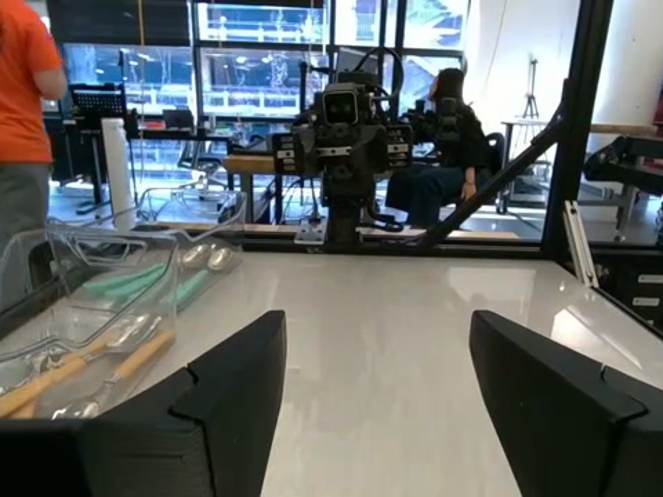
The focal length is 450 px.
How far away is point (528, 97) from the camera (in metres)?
4.35

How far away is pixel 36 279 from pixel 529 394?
0.66m

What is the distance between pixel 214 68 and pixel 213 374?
458.2cm

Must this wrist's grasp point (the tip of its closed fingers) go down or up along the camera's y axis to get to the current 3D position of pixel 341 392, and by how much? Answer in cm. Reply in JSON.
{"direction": "down", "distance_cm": 11.0}

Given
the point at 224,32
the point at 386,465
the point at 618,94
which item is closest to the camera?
the point at 386,465

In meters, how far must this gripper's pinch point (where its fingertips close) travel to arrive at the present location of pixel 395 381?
0.33

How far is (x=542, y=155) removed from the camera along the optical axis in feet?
2.40

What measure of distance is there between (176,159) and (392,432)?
3919mm

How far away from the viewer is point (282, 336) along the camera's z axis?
0.321 feet

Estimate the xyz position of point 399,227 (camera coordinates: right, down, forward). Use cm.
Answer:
(12.8, -4.0, 83.4)

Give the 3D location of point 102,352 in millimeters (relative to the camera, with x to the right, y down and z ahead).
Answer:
(-215, 98, 420)

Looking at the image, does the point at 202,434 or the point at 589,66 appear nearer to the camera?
the point at 202,434

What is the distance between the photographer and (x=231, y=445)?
6.9 cm

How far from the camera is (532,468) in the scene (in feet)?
0.26

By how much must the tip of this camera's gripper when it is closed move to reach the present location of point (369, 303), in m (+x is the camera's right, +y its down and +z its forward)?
(0.038, 0.051, 0.473)

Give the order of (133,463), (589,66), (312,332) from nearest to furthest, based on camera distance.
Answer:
(133,463) → (312,332) → (589,66)

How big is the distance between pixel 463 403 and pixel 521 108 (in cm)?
465.6

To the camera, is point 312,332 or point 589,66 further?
point 589,66

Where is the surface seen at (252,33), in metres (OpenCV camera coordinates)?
(-0.741, -2.006, 4.186)

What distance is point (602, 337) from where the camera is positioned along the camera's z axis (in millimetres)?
509

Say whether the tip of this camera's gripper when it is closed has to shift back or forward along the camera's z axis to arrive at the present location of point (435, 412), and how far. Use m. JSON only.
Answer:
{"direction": "forward", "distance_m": 0.270}

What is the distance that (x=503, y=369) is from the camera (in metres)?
0.09

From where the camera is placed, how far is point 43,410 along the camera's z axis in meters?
0.35

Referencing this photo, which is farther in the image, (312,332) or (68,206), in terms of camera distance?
(68,206)

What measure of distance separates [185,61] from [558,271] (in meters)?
4.16

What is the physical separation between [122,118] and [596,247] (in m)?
3.75

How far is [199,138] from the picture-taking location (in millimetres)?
3892
